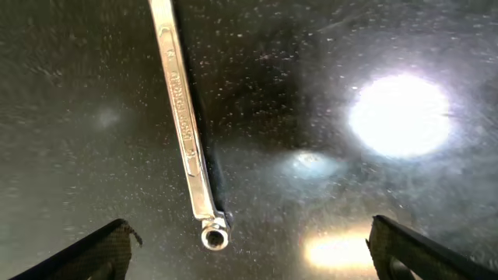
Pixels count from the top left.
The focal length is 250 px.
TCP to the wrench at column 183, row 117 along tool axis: 6 centimetres
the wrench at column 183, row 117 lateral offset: 4 centimetres to the left
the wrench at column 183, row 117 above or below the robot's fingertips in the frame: above
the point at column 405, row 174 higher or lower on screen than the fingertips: higher
